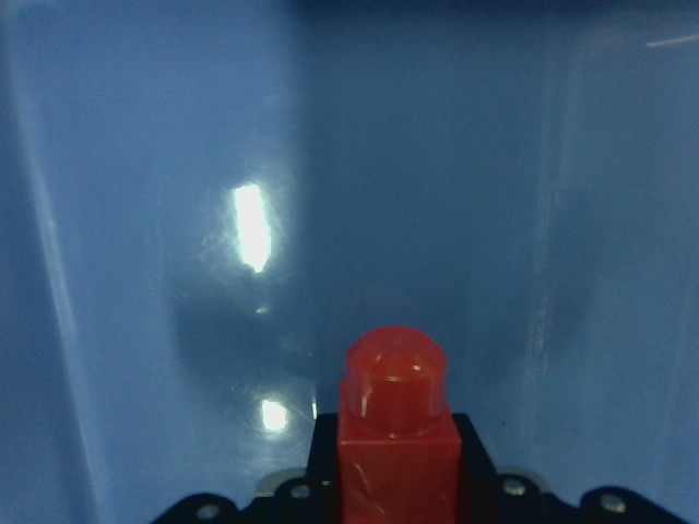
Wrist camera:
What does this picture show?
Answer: It shows a close view of a glossy blue surface with a red round-topped piece and black screwed-on hardware at the bottom edge.
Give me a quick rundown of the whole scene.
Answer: The view is mostly a smooth, shiny blue surface with bright light reflections on the left. At the bottom centre there's a glossy red piece with a rounded top, in front of black hardware with visible screws. I don't see any other distinct objects on the surface.
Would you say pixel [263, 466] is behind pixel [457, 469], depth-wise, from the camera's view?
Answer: Yes.
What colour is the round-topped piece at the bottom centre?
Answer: It's red.
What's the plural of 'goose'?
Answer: The plural of 'goose' is 'geese'.
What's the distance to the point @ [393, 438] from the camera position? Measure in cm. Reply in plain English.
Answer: The depth is 12.8cm.
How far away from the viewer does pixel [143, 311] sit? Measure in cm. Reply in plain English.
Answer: About 15.1cm from the camera.
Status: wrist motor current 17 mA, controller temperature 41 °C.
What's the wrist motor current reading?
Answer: The wrist motor current is 17 mA.
